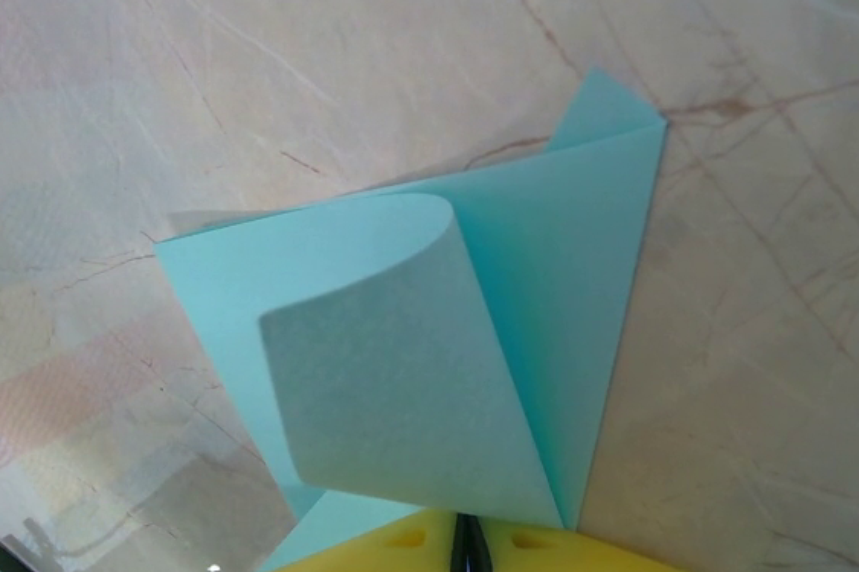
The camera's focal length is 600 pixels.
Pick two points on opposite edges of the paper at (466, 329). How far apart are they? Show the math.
Real size ≈ 4.8 cm
Endpoints: (409, 184), (543, 523)
Size in pixels = √((543 - 409)² + (523 - 184)²) = 365 px
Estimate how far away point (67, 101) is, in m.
0.10
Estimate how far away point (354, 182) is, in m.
0.07
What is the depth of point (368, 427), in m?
0.08
